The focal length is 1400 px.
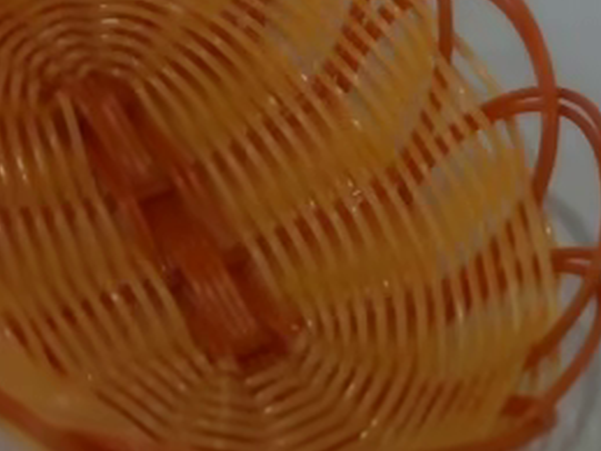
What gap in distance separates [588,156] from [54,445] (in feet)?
0.456

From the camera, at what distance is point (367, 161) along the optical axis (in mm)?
271

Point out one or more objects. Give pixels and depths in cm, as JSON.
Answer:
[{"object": "basket", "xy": [179, 189], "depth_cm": 27.5}]

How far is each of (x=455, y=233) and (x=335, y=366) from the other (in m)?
0.032

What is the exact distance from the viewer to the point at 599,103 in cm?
30.3

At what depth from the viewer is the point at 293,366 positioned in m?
0.248

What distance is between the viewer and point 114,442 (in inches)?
7.69

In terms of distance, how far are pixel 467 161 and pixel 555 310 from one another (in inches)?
1.46

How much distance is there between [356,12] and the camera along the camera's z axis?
28.2cm

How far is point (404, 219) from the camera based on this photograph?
26.2cm

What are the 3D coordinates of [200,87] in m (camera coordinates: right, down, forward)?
(-0.020, -0.028, 0.290)

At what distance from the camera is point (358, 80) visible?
10.96 inches

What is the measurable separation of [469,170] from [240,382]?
0.056 m

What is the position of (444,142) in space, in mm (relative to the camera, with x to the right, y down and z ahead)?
(26, -15, 262)

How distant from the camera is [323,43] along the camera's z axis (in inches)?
11.21
